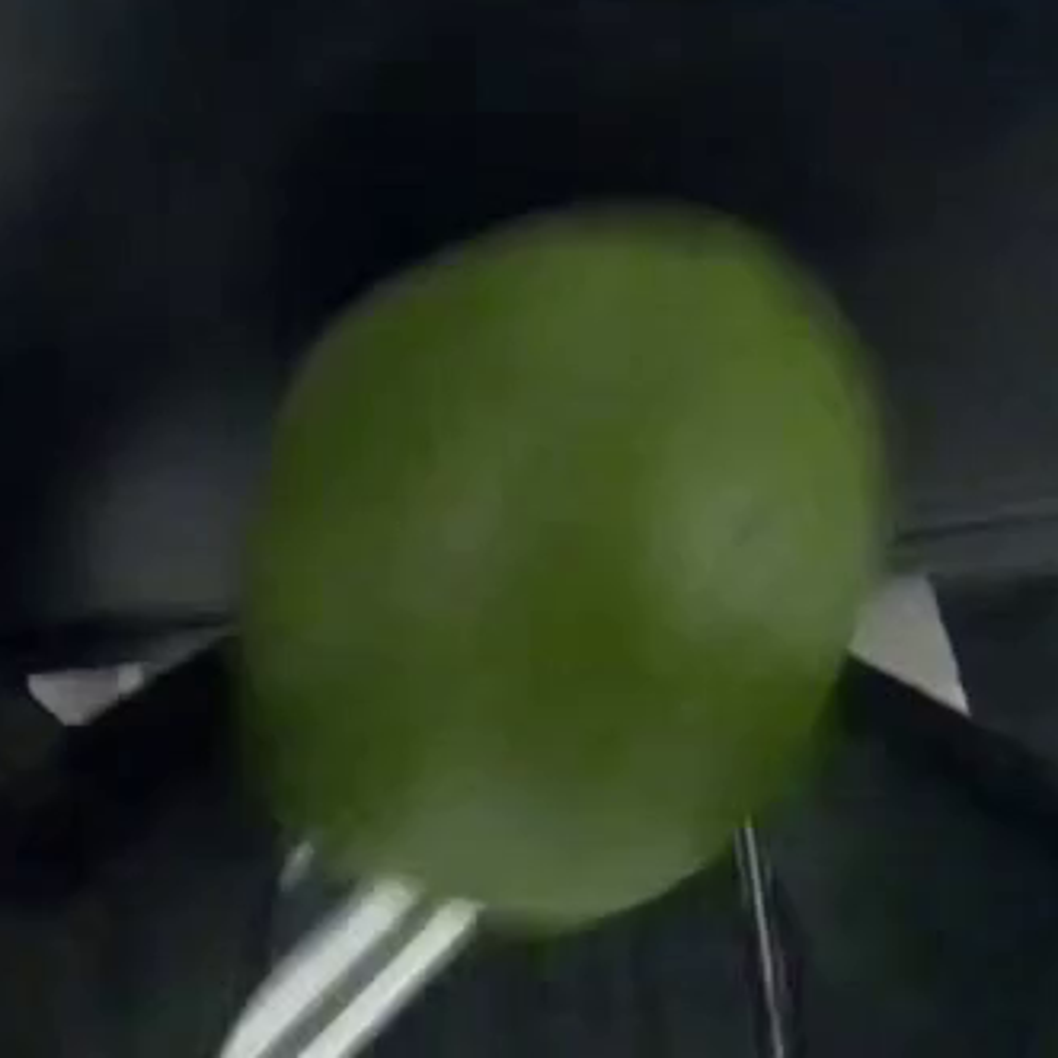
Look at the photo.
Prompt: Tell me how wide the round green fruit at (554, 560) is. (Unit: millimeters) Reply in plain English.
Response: Side to side, the width of the round green fruit at (554, 560) is about 47 mm.

